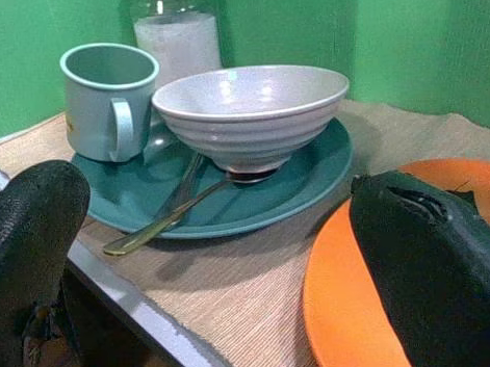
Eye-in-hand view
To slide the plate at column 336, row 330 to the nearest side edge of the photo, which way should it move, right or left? Right.
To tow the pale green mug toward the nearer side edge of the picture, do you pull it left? Yes.
